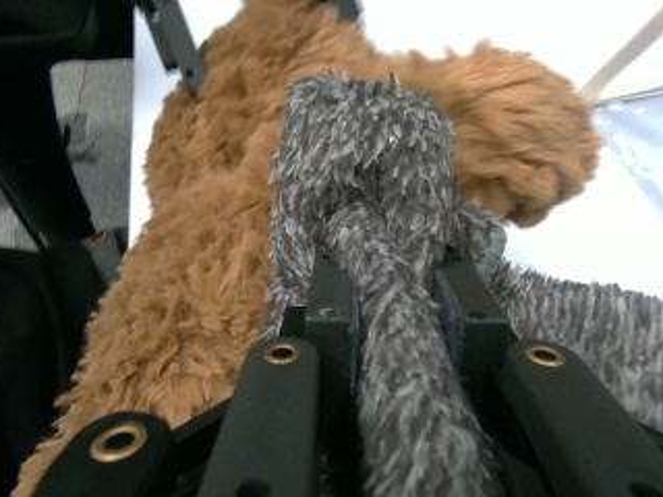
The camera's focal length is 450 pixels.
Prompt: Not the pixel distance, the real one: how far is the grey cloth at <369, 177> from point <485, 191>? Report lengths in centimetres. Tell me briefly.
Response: About 5.9 centimeters, straight-line.

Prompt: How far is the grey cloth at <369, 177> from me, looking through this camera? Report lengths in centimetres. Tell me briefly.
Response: I'd estimate 10.0 centimeters.

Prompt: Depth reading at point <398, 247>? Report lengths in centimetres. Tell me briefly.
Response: Roughly 9.4 centimeters.

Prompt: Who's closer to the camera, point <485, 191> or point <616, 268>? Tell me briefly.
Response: Going with point <485, 191>.

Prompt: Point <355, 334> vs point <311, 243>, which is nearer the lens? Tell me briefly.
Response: Point <355, 334> sits closer.

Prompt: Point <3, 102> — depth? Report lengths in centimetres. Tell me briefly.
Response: Depth: 38.8 centimeters.

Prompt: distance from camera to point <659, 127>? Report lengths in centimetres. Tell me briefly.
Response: About 28.4 centimeters from the camera.

